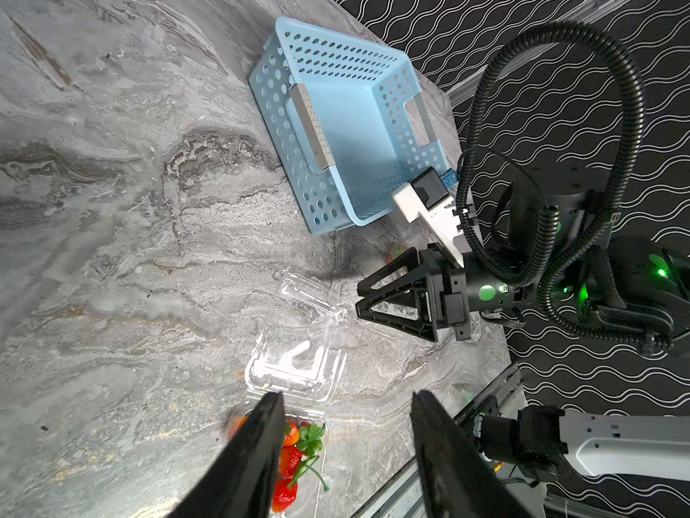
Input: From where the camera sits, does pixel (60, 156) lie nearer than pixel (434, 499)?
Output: no
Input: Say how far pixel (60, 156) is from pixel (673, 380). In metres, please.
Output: about 0.979 m
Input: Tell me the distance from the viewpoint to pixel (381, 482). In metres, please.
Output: about 0.363 m
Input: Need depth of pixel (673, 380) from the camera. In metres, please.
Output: about 0.571 m
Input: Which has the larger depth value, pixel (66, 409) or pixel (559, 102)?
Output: pixel (559, 102)
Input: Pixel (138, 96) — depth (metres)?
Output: about 0.252 m
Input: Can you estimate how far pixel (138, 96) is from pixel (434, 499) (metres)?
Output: about 0.331 m
